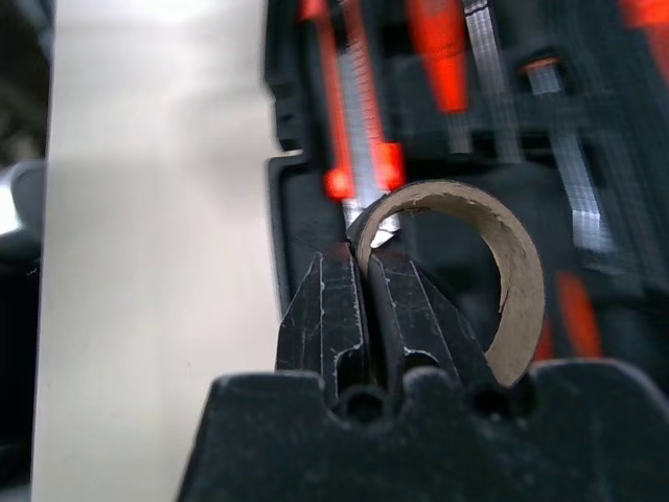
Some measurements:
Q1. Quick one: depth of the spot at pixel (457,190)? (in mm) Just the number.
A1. 101

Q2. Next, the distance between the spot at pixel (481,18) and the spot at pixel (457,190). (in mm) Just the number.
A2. 140

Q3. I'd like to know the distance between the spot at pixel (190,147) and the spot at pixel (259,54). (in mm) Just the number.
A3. 65

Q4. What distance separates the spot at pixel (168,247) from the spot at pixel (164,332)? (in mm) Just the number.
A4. 37

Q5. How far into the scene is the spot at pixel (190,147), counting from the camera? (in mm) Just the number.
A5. 198

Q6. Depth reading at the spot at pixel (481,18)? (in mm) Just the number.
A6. 194

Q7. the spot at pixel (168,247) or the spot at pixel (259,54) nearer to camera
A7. spot at pixel (168,247)

